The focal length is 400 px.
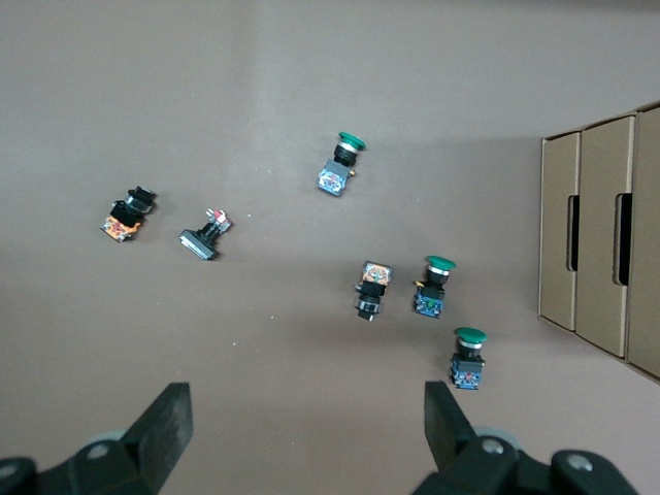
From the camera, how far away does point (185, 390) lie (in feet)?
0.494

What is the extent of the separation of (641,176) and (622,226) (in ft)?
0.166

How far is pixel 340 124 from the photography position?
53.2cm

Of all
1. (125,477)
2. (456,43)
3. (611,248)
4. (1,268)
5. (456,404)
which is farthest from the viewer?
(1,268)

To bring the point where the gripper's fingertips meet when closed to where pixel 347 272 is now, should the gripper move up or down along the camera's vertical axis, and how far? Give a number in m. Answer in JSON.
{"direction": "up", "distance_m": 0.027}

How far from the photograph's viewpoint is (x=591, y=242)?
43.0 cm

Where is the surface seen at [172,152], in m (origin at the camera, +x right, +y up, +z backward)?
(-0.218, 0.132, -0.541)

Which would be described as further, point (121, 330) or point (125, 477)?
point (121, 330)

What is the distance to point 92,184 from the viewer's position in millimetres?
548

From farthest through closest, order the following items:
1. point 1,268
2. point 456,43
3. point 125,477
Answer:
point 1,268 → point 456,43 → point 125,477

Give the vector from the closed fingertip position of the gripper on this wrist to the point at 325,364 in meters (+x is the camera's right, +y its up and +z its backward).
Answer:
(0.000, -0.104, -0.402)

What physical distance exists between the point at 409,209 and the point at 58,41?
52.3cm

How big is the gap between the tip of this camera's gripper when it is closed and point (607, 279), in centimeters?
37.9

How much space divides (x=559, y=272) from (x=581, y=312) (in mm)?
63

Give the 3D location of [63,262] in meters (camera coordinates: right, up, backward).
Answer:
(-0.382, -0.019, -0.561)

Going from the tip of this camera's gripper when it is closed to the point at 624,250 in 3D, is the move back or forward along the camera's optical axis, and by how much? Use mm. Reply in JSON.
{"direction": "forward", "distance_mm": 221}

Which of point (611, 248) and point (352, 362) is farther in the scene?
point (352, 362)

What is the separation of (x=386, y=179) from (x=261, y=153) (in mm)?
172

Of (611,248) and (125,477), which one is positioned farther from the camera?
(611,248)

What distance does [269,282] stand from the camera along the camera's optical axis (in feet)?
1.824

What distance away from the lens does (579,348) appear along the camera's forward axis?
1.819 feet

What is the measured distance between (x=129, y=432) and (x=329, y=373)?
1.547ft

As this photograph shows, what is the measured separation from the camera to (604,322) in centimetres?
40.9

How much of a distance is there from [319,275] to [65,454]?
0.468m

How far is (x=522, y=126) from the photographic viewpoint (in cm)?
52.6

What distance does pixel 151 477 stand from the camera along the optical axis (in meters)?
0.118

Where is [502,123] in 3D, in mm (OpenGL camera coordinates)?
(225, 167, -526)
